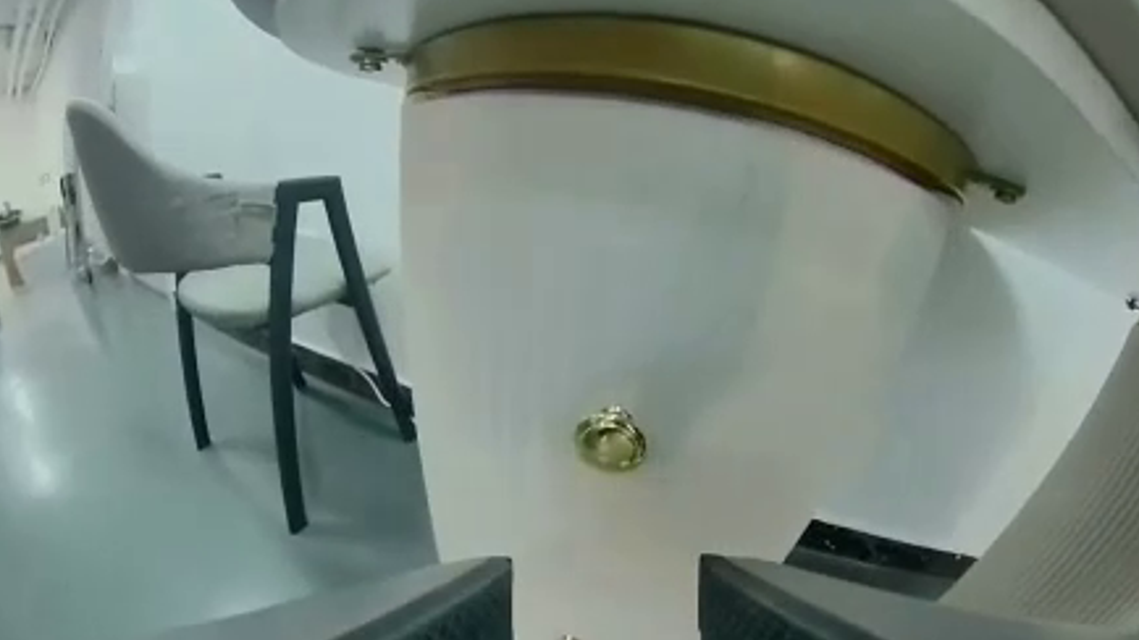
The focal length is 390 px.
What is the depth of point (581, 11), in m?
0.103
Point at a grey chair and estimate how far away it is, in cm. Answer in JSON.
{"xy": [253, 292], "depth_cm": 52.3}
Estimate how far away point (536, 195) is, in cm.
13.4
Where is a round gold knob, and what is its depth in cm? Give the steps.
Pixel: (612, 444)
Edge pixels: (576, 439), (644, 439)
Size in pixels = 644 - 576 = 68 px
Physical size ≈ 2.9 cm
Depth = focal length × physical size / size in pixels = 390 × 2.9 / 68 = 16.6 cm
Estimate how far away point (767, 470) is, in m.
0.167
